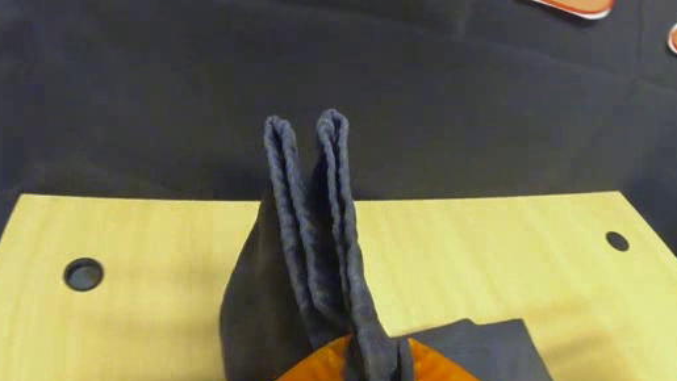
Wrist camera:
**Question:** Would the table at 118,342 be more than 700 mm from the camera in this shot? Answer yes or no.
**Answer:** No

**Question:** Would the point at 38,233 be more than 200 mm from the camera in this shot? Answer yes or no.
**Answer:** Yes

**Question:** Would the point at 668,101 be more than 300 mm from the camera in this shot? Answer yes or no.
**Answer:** Yes

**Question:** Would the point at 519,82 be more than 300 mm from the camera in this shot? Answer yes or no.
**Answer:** Yes

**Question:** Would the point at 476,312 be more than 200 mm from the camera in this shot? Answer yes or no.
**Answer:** Yes

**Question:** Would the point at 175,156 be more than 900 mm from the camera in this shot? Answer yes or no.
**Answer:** No

